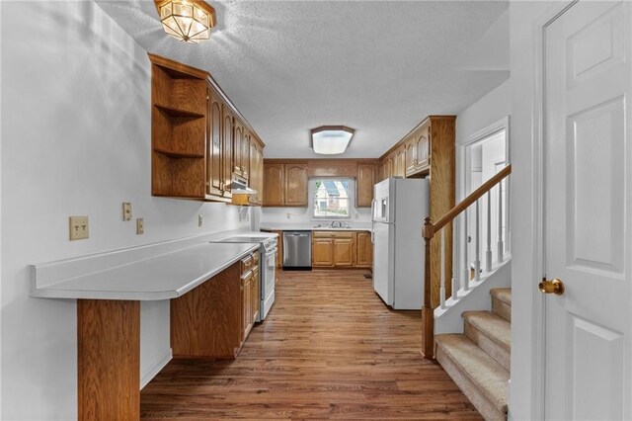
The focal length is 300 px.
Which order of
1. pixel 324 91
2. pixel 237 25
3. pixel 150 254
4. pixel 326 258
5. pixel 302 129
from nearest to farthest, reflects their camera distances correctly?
pixel 237 25, pixel 150 254, pixel 324 91, pixel 302 129, pixel 326 258

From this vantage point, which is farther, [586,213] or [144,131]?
[144,131]

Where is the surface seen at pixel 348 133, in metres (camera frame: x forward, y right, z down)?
(4.12, 0.44, -1.04)

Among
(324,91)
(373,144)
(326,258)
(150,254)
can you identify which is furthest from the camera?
(326,258)

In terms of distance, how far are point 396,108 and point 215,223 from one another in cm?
251

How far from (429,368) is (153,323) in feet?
7.01

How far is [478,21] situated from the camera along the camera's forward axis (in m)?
1.79

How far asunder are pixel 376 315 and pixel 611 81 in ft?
9.94

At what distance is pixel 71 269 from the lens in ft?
4.94

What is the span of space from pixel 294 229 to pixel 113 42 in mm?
4738

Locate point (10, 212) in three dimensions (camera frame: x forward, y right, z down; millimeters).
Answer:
(1216, -1230, 10)

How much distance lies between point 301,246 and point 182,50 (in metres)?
4.54

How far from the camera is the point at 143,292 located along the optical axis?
1.30 m

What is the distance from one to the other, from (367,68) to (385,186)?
1.88 metres

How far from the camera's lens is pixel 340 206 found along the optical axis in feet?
22.7

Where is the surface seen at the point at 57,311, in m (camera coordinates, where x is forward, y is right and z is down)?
(1.44, -1.23, 0.48)

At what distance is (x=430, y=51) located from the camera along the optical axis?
2.13 m

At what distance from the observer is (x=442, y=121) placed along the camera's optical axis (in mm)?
3668

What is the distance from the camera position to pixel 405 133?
14.3ft

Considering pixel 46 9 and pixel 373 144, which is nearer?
pixel 46 9

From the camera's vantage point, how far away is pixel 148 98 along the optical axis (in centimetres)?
223

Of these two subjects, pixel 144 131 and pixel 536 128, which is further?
pixel 144 131

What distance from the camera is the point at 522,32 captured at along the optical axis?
1.42 meters
